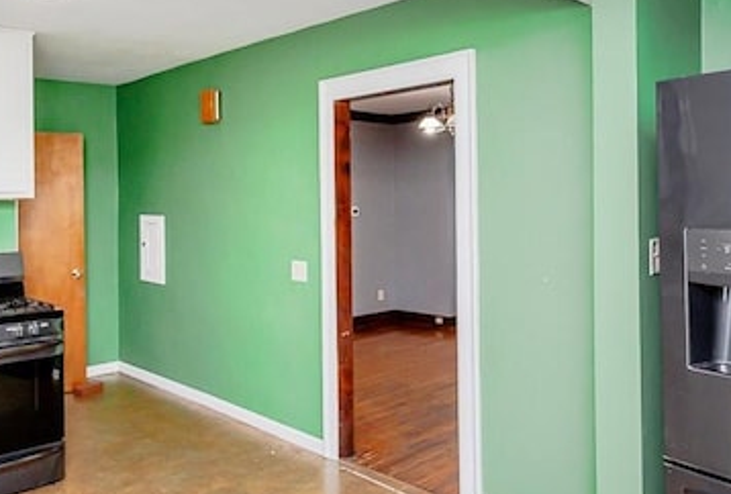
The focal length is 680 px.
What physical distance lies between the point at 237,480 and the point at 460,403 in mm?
1241

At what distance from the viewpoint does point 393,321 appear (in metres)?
7.86

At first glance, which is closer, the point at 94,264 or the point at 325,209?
the point at 325,209

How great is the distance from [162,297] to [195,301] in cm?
44

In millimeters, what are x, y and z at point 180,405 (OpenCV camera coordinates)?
(-1322, 1124, 4734)

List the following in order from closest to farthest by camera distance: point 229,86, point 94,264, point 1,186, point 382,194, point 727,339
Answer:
point 727,339
point 1,186
point 229,86
point 94,264
point 382,194

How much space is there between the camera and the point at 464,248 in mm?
3158

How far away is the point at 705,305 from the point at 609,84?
2.60 feet

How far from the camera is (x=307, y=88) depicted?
385 centimetres

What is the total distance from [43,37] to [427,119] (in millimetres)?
3620

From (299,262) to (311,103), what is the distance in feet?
3.03

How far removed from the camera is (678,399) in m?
2.12

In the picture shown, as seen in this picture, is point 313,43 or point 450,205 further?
point 450,205

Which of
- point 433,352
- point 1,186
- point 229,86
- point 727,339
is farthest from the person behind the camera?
point 433,352

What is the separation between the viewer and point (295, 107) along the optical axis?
12.9 feet

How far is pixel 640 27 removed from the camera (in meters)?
2.33

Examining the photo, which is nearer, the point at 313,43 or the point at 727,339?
the point at 727,339

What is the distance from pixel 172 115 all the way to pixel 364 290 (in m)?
3.38

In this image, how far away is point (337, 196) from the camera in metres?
3.73

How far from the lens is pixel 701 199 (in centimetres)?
204

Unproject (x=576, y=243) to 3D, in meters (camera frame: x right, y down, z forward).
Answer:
(0.84, -0.01, 2.84)

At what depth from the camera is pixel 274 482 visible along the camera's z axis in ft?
11.5

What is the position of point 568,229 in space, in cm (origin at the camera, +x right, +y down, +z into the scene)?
(81, -7, 286)
